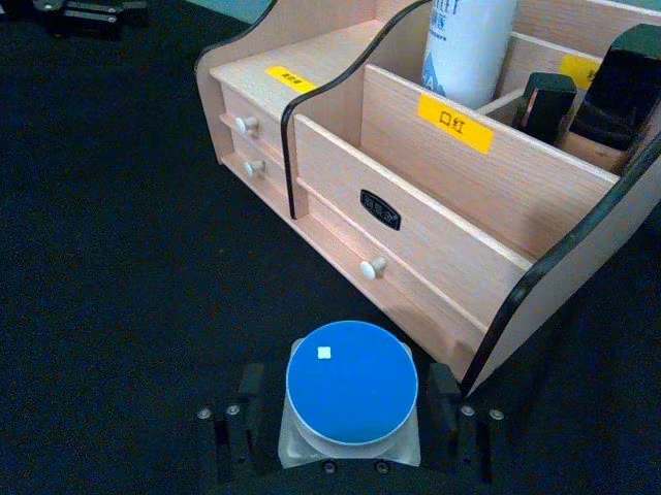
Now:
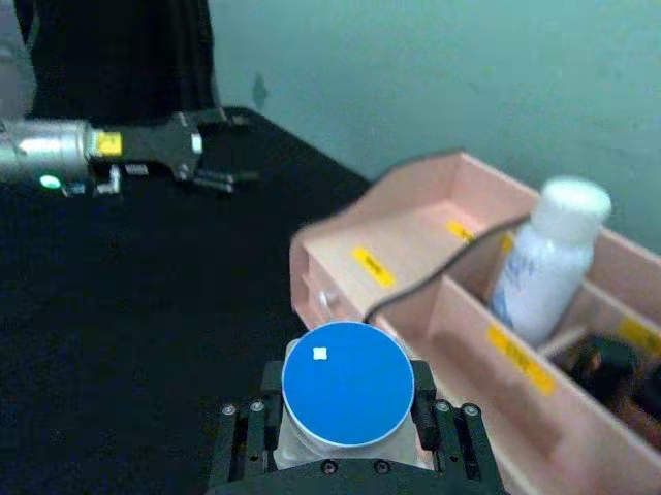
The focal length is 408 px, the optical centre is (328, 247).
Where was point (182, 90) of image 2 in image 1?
out of view
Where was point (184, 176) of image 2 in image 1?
[49, 7]
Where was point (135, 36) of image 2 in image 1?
out of view
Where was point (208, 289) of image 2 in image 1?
[121, 158]
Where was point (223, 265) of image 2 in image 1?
[137, 135]
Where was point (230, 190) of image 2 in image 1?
[115, 20]
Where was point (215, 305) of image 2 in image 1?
[131, 172]
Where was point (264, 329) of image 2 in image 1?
[190, 185]
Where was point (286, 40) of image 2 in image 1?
out of view
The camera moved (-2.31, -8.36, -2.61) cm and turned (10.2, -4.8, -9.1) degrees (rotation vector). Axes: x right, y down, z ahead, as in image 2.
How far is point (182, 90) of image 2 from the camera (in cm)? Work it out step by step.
In image 1: out of view, so can't triangulate
Depth: about 94.8 cm
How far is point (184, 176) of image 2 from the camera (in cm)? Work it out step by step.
In image 1: (49, 7)
Lens distortion: small
Corrected for the turn = (49, 7) rotated by (-10.2, 4.8, 9.1) degrees = (148, 72)
Disparity in y = 72 - 176 = -104 px
Pixels from centre = 72 - 247 = -175 px
Depth = (focal length * move down - pixels from centre * move ahead) / disparity = (408 * (-8.36) - (-175) * (-2.61)) / (-104) = (-3410.88 - 456.75) / (-104) = -3867.63 / (-104) = 37.2 cm
